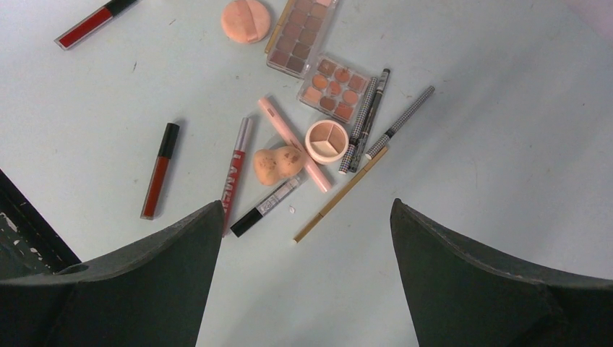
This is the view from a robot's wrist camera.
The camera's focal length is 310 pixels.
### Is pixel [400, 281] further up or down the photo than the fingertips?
down

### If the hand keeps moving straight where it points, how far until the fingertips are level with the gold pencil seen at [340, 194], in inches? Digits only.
4.8

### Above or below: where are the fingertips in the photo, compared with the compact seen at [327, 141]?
below

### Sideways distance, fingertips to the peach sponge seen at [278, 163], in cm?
left: 2.9

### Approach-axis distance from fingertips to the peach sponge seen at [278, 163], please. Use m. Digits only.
0.126

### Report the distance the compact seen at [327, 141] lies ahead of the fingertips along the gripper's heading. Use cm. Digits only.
16.8

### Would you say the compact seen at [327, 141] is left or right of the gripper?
right

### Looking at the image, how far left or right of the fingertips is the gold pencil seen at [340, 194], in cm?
right: 3.7

